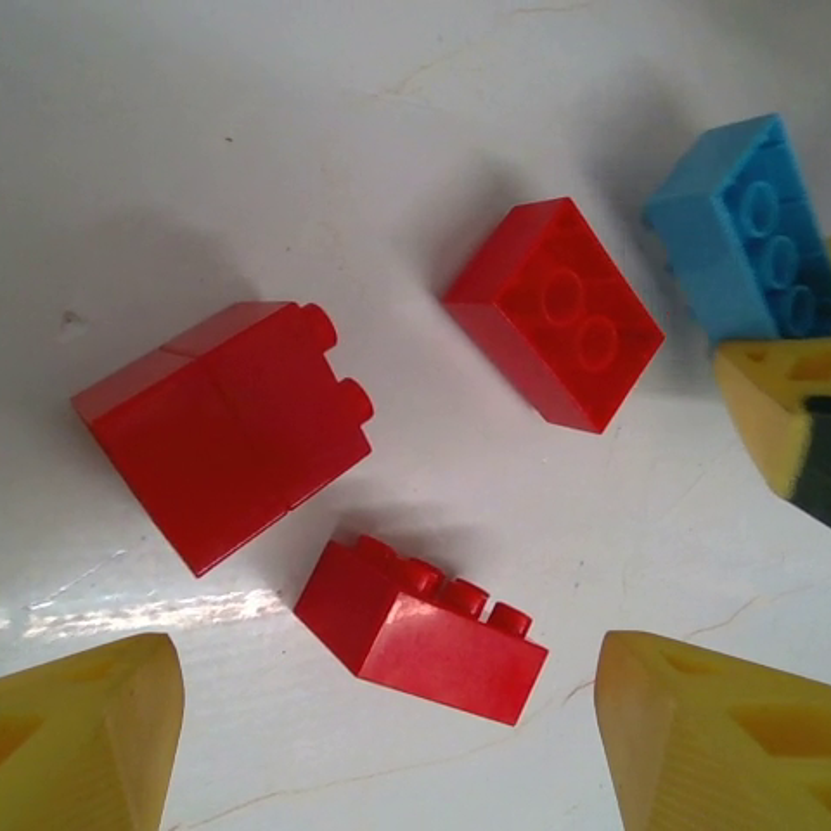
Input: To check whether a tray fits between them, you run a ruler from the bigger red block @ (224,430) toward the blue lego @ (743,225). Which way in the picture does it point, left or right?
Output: Right.
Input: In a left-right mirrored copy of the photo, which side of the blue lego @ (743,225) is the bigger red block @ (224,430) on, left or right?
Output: Right.
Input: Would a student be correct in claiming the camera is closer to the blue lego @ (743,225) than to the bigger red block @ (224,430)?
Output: No.
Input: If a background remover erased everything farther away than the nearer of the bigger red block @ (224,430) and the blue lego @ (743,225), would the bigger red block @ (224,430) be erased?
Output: No.
